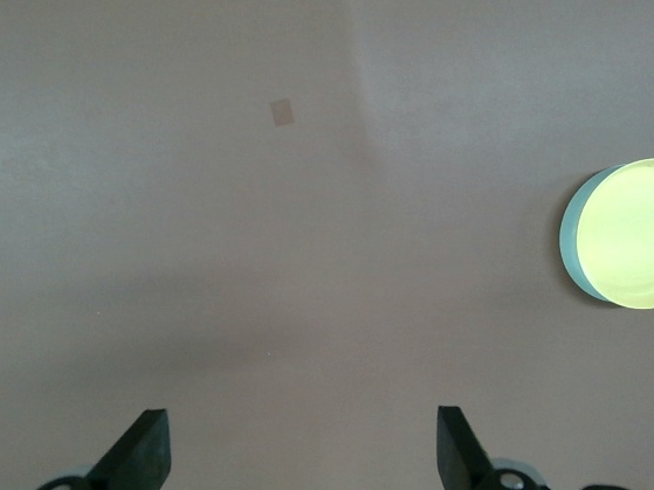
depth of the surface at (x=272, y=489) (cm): 61.9
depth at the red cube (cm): not in view
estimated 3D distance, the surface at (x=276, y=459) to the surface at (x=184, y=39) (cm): 54.9
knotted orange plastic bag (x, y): knotted orange plastic bag not found
